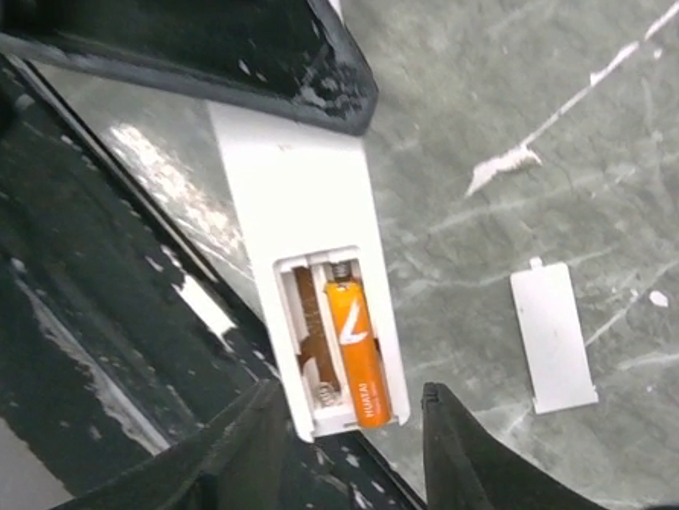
- distance camera to the white remote control: 0.164 metres
- the white remote control lateral position vs fingertips: Left 0.012 metres
- the white battery cover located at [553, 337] forward separation from the gripper tips along the gripper's axis: 0.087 metres
